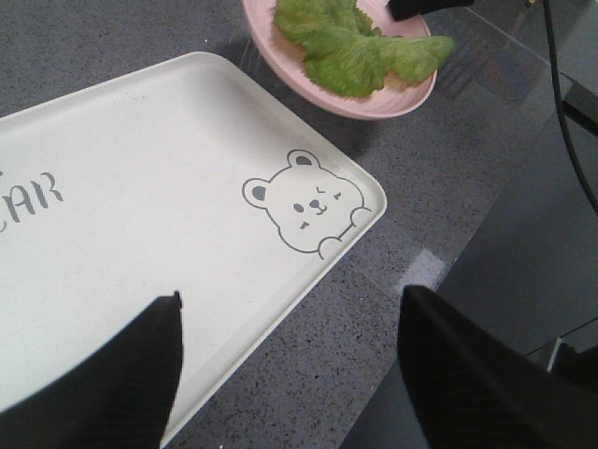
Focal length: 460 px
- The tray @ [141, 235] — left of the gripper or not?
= Yep.
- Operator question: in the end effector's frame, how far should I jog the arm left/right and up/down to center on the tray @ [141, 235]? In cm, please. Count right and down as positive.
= (-10.7, 7.8)
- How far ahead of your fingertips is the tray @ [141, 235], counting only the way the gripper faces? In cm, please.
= 21.9
